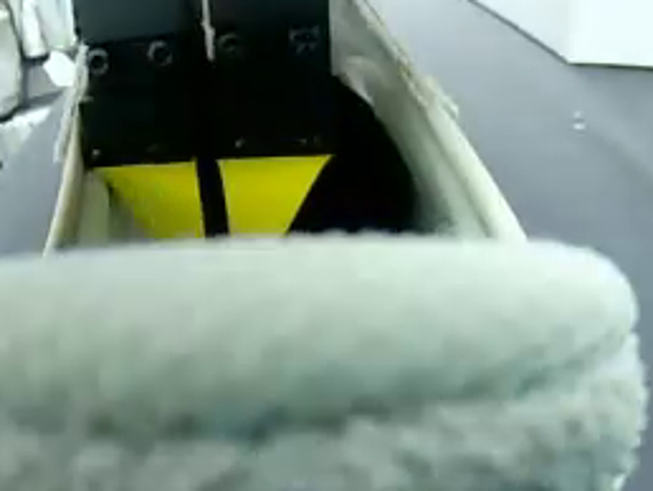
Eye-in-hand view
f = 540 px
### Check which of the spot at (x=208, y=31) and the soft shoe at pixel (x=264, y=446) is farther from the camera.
The spot at (x=208, y=31), I'd say.

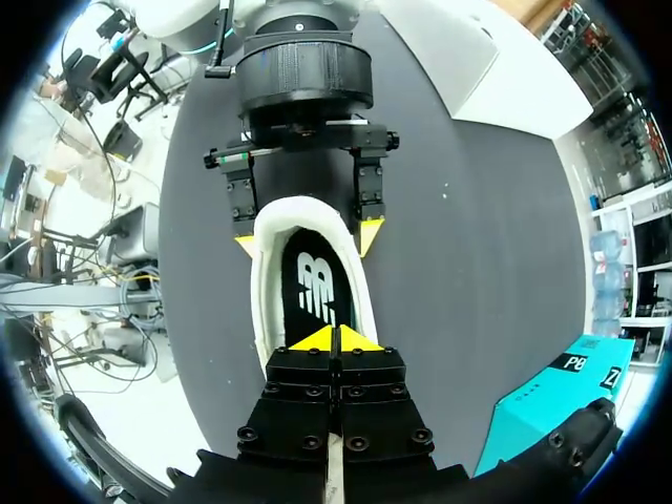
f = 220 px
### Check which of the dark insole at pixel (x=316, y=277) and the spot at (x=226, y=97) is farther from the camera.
The spot at (x=226, y=97), I'd say.

